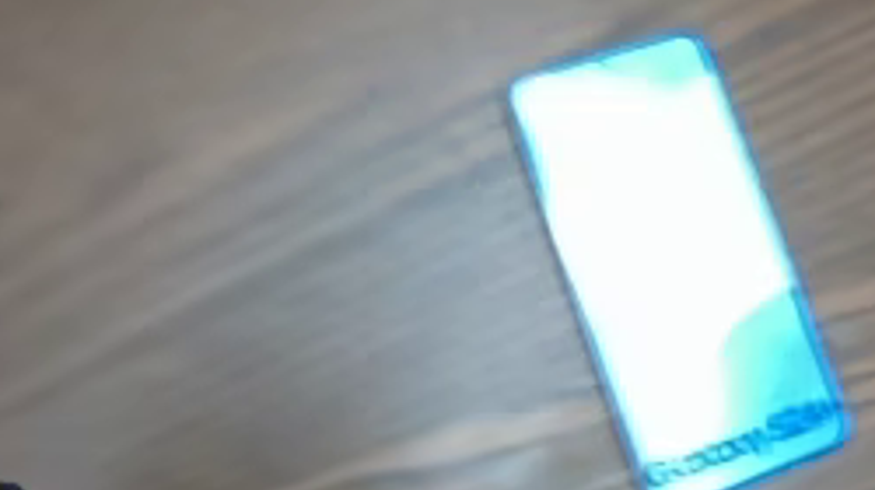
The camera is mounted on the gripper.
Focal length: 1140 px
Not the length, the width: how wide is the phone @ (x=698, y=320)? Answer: Approx. 3.0 in
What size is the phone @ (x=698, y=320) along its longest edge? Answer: Approx. 6.2 in
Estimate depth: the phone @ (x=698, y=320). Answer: Approx. 15.5 in
